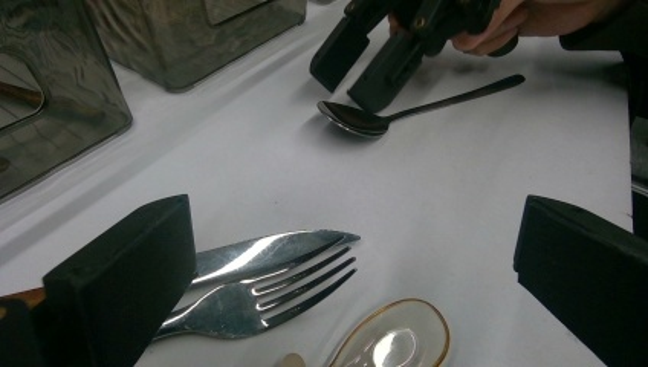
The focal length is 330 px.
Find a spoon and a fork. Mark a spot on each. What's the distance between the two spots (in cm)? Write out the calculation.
Spoon: pixel (358, 121), depth ≈ 19.8 cm
Fork: pixel (230, 314), depth ≈ 12.7 cm
Offset in the image plane ≈ 10.4 cm
Depth offset = 19.8 − 12.7 = 7.1 cm
Straight-line distance = √(offset in the image plane² + depth offset²) = √(10.4² + 7.1²) = 12.6 cm
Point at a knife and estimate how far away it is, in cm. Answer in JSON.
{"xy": [271, 254], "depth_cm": 14.7}
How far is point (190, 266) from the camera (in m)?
0.09
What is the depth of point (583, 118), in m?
0.24
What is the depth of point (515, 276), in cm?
15.3
